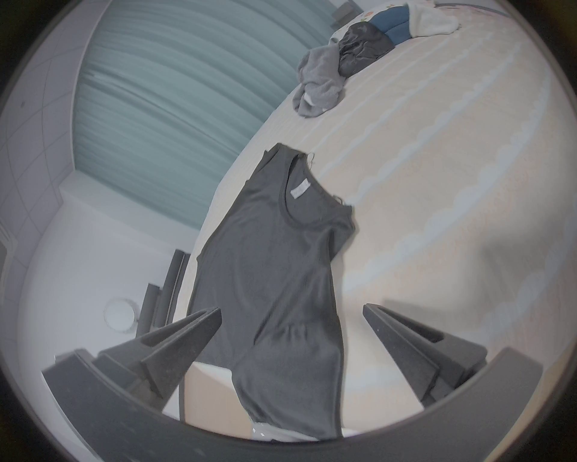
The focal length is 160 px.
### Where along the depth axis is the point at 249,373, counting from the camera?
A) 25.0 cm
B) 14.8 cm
B) 14.8 cm

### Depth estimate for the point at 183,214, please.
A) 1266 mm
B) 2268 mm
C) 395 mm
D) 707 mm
B) 2268 mm

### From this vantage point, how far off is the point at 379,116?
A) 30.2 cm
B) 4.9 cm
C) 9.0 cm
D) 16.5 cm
D) 16.5 cm

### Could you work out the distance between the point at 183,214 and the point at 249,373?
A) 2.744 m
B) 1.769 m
A) 2.744 m

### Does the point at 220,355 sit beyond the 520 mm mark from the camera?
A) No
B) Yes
A) No

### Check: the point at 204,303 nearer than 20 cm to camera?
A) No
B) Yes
A) No

